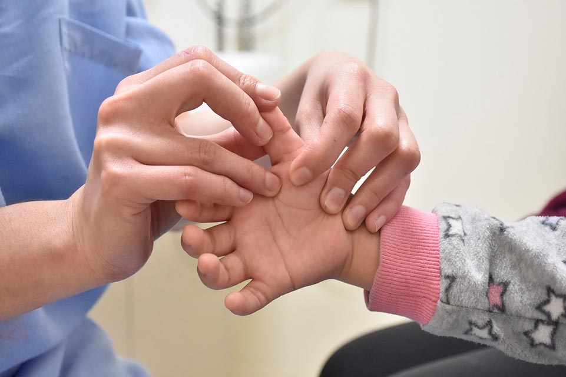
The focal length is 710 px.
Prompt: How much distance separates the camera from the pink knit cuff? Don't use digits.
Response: Forty centimetres

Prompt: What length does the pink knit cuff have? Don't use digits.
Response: Six centimetres

